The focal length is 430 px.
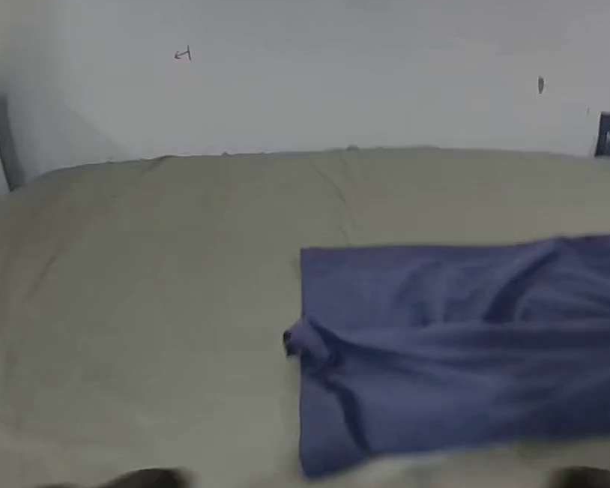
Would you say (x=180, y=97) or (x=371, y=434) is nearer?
(x=371, y=434)

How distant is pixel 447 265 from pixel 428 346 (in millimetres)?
150

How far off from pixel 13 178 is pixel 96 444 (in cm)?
131.2

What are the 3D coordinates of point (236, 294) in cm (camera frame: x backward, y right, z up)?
(-47.5, -7.8, -5.5)

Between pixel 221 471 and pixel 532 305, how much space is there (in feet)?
1.097

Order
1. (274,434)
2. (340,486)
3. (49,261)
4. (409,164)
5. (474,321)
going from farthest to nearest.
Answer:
(409,164) → (49,261) → (474,321) → (274,434) → (340,486)

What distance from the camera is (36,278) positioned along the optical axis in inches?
21.25

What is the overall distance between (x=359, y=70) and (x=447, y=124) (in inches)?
11.09

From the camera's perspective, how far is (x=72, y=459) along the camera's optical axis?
282 mm

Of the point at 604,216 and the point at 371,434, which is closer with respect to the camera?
the point at 371,434

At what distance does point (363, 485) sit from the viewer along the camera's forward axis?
25.5 cm

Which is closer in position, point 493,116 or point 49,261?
point 49,261

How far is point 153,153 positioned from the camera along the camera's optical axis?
118.6 centimetres

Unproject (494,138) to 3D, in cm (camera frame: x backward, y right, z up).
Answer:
(-110.8, 52.9, 31.1)

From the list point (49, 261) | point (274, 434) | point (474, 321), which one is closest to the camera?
point (274, 434)

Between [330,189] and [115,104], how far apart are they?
759 mm

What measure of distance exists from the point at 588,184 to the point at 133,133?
3.874 feet

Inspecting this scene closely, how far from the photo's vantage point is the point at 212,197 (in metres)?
0.763

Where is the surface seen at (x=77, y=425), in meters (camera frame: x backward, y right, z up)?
(-0.313, -0.200, -0.148)

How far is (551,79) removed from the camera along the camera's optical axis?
3.352ft

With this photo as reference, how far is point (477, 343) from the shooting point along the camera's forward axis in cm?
34.6

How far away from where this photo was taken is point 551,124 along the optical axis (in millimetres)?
1076

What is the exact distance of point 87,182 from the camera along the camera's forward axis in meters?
0.934
